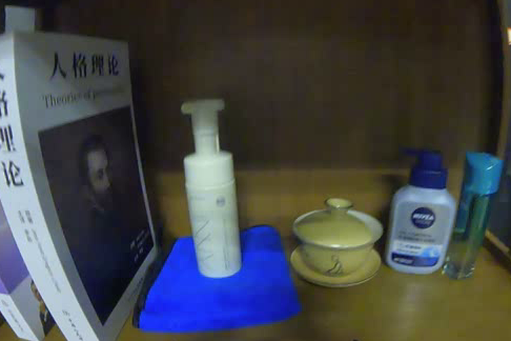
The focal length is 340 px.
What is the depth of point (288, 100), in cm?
34.1
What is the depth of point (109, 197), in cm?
26.0
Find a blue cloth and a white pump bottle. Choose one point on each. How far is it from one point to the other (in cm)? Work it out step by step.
Blue cloth: at (196, 303), depth ≈ 26.8 cm
White pump bottle: at (209, 174), depth ≈ 27.4 cm
Gap across the image ≈ 12.1 cm
Depth gap = 27.4 − 26.8 = 0.6 cm
Straight-line distance = √(gap across the image² + depth gap²) = √(12.1² + 0.6²) = 12.1 cm
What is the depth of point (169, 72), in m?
0.326
